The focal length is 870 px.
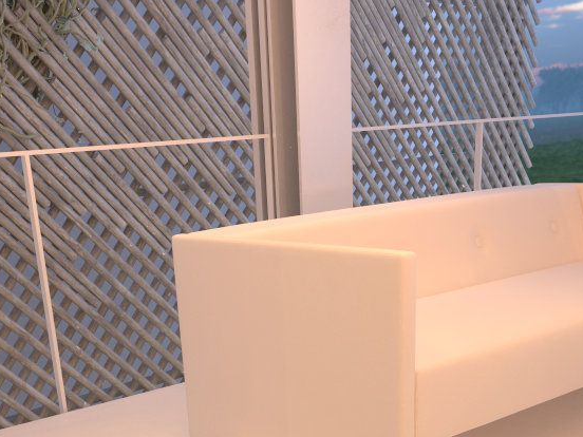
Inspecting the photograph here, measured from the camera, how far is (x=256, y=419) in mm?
1314

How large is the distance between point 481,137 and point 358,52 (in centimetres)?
216

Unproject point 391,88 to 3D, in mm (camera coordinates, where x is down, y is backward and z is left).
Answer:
(-598, -4762, -489)

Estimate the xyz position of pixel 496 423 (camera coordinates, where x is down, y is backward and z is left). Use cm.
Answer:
(35, -149, -36)

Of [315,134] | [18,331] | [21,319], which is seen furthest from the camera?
[21,319]

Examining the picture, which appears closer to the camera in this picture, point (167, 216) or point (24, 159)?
point (24, 159)

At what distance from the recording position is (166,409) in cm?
167

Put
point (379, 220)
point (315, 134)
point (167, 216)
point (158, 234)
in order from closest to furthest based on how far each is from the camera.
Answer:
point (379, 220)
point (315, 134)
point (158, 234)
point (167, 216)

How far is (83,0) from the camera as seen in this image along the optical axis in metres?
3.50

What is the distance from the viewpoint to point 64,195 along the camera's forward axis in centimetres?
334

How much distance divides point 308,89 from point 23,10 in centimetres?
171

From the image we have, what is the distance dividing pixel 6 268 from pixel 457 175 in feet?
9.52

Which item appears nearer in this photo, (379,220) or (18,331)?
(379,220)

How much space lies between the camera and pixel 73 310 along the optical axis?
488 cm

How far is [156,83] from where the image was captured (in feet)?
12.0

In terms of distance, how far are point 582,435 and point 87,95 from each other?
2.49 meters

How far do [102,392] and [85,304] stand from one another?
0.36 meters

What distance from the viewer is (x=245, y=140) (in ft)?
13.2

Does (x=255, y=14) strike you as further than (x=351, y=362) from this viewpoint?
Yes

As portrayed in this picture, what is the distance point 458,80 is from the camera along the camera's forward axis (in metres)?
5.20

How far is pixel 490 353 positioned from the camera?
120 centimetres

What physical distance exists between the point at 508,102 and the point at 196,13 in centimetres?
257

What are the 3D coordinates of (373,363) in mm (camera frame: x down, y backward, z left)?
(180, -1115, -105)
